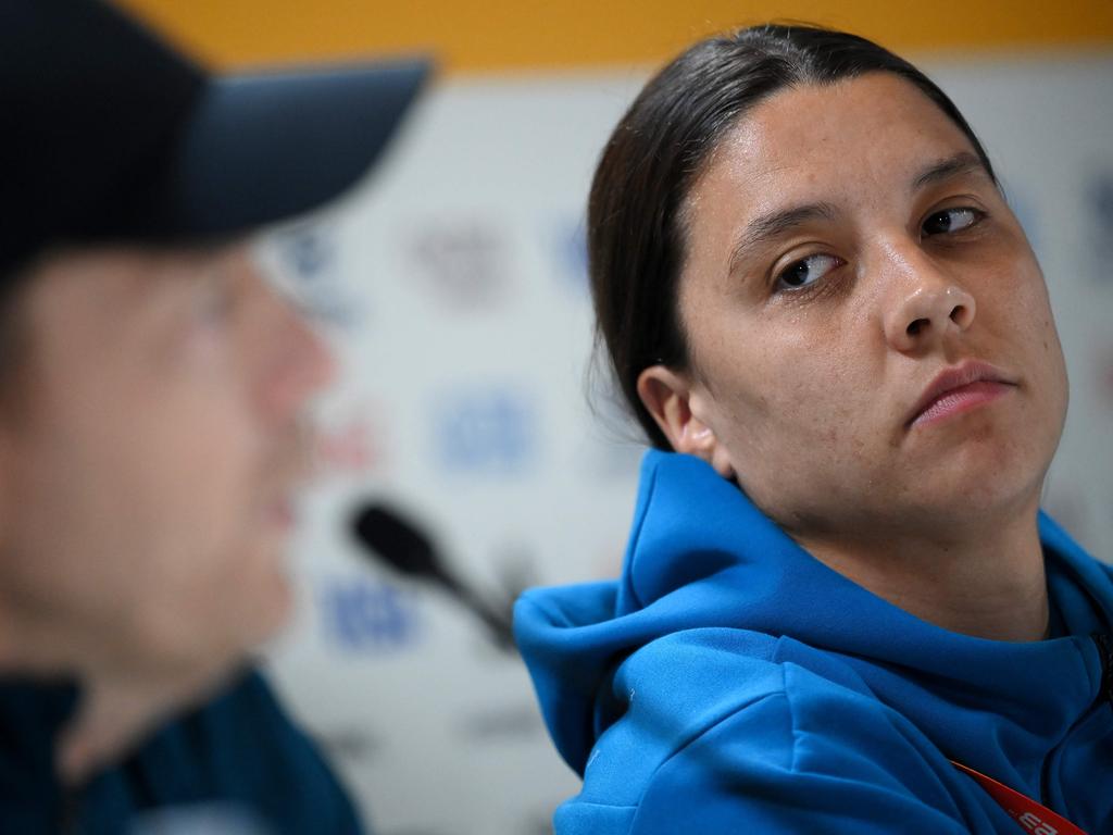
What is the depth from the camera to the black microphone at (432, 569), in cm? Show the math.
Opposite edges: (353, 512), (510, 625)
Real span across the view ≈ 6.4 cm
Span in pixels = √((510 - 353)² + (625 - 512)²) = 193 px
Focal length ≈ 6670 px
Depth = focal length × real span / span in pixels = 6670 × 6.4 / 193 = 221.2 cm
